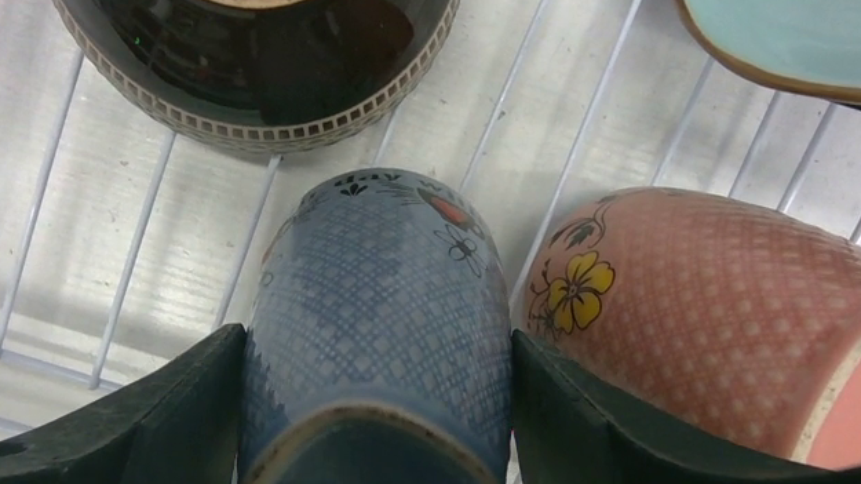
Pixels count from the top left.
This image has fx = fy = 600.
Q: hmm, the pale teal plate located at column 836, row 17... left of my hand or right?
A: right
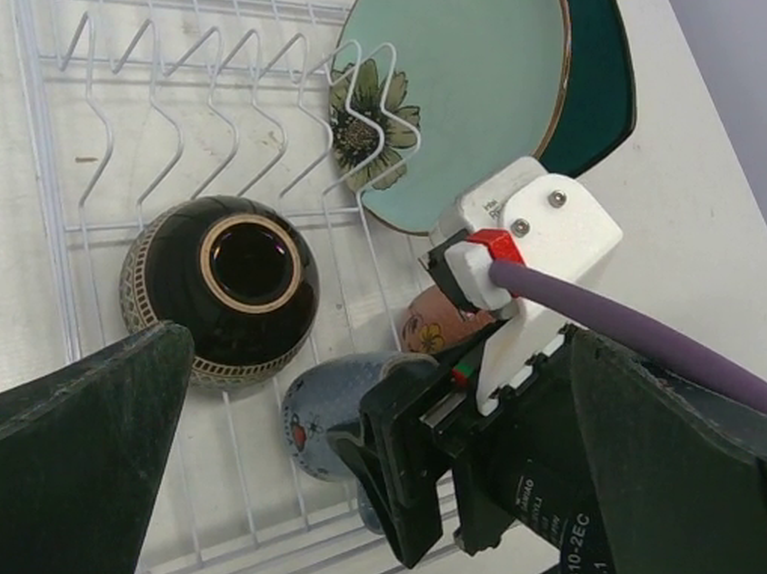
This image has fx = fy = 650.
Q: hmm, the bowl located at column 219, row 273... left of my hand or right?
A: left
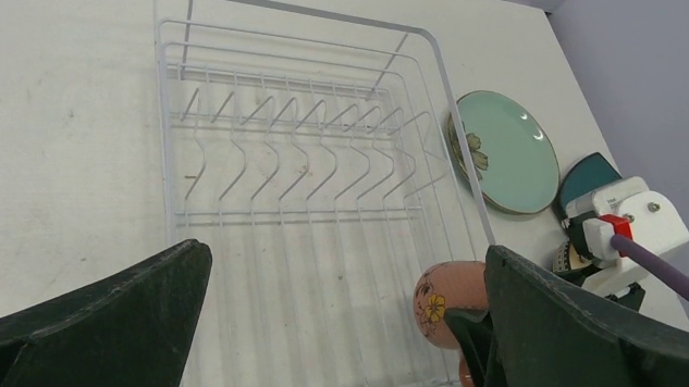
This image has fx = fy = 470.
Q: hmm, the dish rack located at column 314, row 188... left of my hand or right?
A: left
